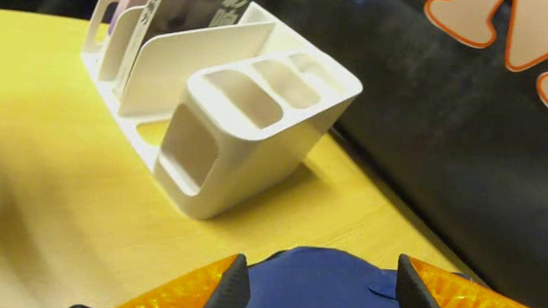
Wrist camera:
greater camera distance (the spot at pixel (509, 192), the spot at pixel (275, 131))	spot at pixel (509, 192)
farther one between the spot at pixel (239, 192) and the spot at pixel (390, 117)	spot at pixel (390, 117)
Euclidean the spot at pixel (286, 35)–the spot at pixel (500, 28) (centimeters)	34
